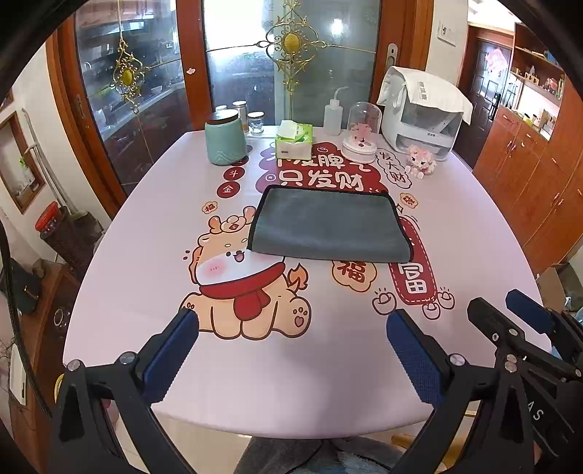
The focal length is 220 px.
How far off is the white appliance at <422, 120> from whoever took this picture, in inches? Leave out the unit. 21.7
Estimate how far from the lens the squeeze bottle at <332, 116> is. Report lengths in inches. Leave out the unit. 25.6
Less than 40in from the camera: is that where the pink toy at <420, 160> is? yes
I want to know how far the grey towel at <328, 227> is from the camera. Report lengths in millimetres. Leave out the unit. 414
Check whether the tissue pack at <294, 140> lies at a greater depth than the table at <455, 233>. yes
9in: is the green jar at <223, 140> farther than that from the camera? yes
